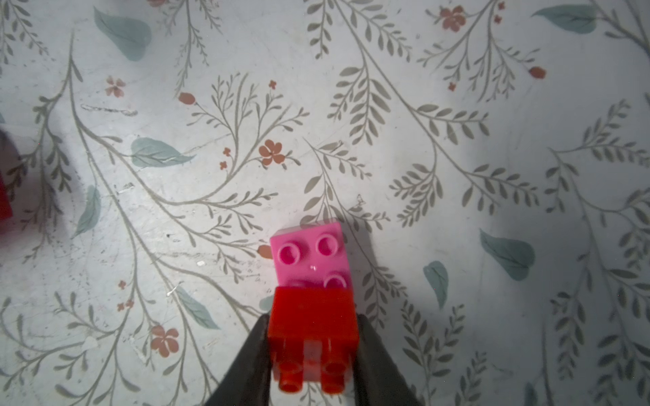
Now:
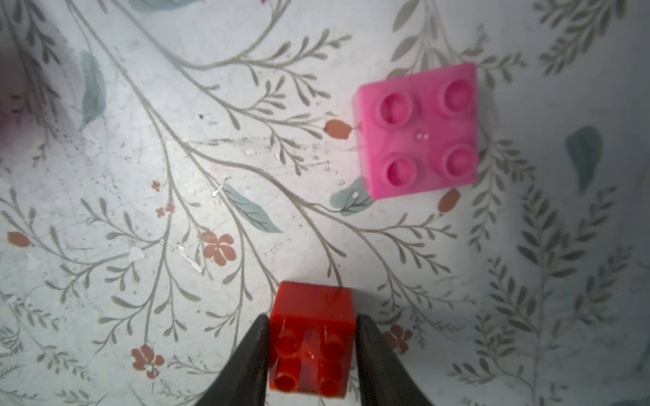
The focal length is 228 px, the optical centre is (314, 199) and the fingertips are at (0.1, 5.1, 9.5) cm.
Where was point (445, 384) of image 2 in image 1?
out of view
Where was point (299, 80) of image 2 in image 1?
[241, 217]
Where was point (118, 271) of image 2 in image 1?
[69, 359]
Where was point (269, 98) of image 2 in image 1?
[219, 227]
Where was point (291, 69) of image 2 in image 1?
[237, 210]
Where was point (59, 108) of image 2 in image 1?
[59, 221]
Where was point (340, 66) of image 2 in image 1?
[270, 210]
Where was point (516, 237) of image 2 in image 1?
[401, 340]
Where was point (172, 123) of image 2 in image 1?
[145, 238]
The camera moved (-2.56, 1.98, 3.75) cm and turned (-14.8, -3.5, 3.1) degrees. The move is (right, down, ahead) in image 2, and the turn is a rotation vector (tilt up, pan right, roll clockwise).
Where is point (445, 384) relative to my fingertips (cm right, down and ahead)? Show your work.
Same point in image 1: out of view, so can't triangulate
Depth by eye ≈ 11.1 cm
Right of the camera ≈ 6.4 cm
Down from the camera ≈ 8.4 cm
From the fingertips = (right, down, depth) − fingertips = (6.4, 8.4, 11.1) − (0.1, 5.1, 9.5) = (6.3, 3.3, 1.6) cm
If I closed now, would that point be between the fingertips? no
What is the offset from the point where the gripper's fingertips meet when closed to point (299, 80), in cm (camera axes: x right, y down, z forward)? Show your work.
Same point in image 1: (241, 217)
Lens distortion: small, but non-square pixels can throw off triangulation
Depth by eye ≈ 8.2 cm
Right of the camera ≈ -0.5 cm
Down from the camera ≈ -4.0 cm
From the fingertips = (right, down, depth) − fingertips = (-0.5, -4.0, 8.2) − (0.1, 5.1, 9.5) = (-0.6, -9.1, -1.3) cm
If I closed now, would that point be between the fingertips? no
